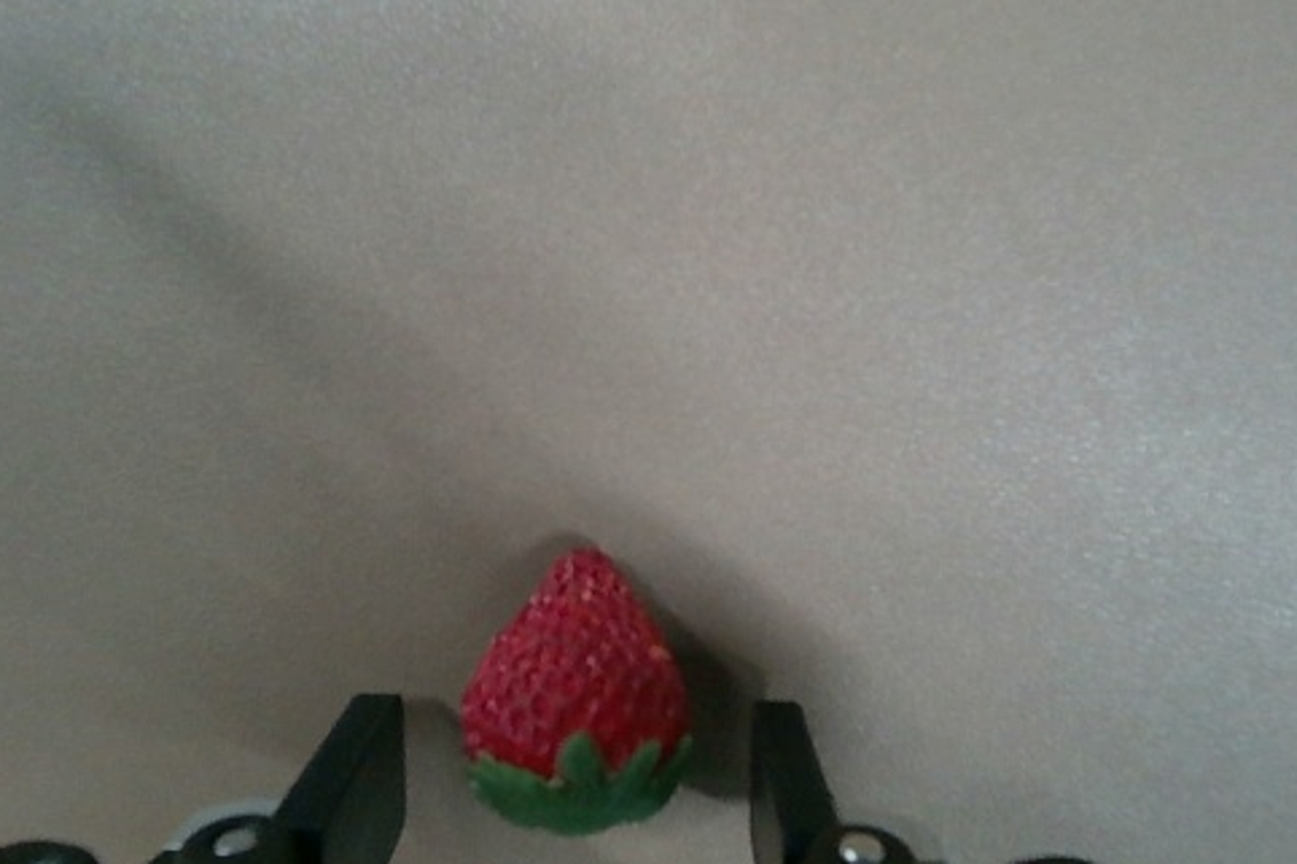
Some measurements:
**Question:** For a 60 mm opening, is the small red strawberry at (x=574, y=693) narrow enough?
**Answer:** yes

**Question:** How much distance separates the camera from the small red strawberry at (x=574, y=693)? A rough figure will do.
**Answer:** 5 in

